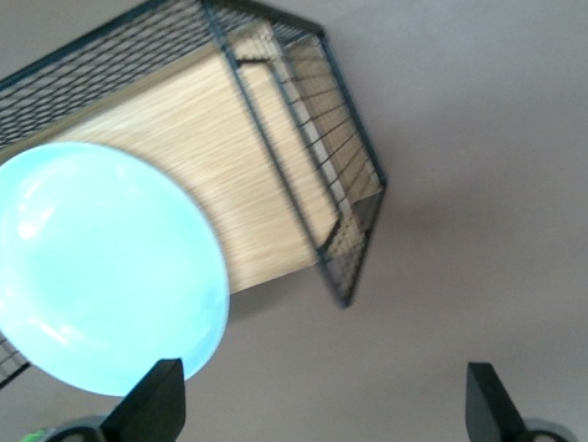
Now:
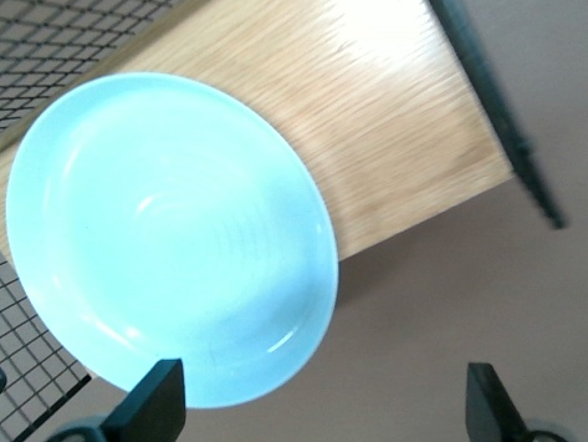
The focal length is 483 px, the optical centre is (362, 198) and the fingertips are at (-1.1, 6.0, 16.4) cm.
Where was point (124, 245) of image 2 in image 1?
[63, 267]
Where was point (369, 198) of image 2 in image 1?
[258, 249]
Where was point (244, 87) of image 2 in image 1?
[168, 157]
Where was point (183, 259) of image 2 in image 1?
[111, 280]
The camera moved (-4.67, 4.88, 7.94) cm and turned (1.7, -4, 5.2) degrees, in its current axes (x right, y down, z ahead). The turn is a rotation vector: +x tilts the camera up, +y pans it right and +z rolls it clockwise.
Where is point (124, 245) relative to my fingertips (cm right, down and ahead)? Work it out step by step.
Match in image 1: (63, 267)
Lens distortion: small
Corrected for the turn = (63, 267) rotated by (-1.7, 4, -5.2) degrees = (114, 303)
Disparity in y = 303 − 245 = 58 px
Pixels from centre = 303 − 198 = 105 px
Depth = (focal length × move down − pixels from centre × move ahead) ÷ disparity = (483 × 4.88 − 105 × 7.94) ÷ 58 = (2357.04 − 833.7) ÷ 58 = 1523.34 ÷ 58 = 26.3 cm
Right of the camera = (x − centre x) × depth ÷ focal length = (124 − 362) × 26.3 ÷ 483 = -13.0 cm
Down from the camera = (y − centre y) × depth ÷ focal length = (245 − 198) × 26.3 ÷ 483 = 2.6 cm
Offset = (right, down, depth) − fingertips = (-13.0, 2.6, 26.3) − (-1.1, 6.0, 16.4) = (-11.9, -3.4, 9.9) cm
If I closed now, would that point be between the fingertips? no
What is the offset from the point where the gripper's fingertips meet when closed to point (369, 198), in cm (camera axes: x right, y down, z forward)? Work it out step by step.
Match in image 1: (258, 249)
Lens distortion: small
Corrected for the turn = (258, 249) rotated by (-1.7, 4, -5.2) degrees = (298, 270)
Disparity in y = 270 − 198 = 72 px
Pixels from centre = 270 − 198 = 72 px
Depth = (focal length × move down − pixels from centre × move ahead) ÷ disparity = (483 × 4.88 − 72 × 7.94) ÷ 72 = (2357.04 − 571.68) ÷ 72 = 1785.36 ÷ 72 = 24.8 cm
Right of the camera = (x − centre x) × depth ÷ focal length = (369 − 362) × 24.8 ÷ 483 = 0.4 cm
Down from the camera = (y − centre y) × depth ÷ focal length = (198 − 198) × 24.8 ÷ 483 = 0.0 cm
Offset = (right, down, depth) − fingertips = (0.4, 0.0, 24.8) − (-1.1, 6.0, 16.4) = (1.5, -6.0, 8.4) cm
If I closed now, would that point be between the fingertips? no
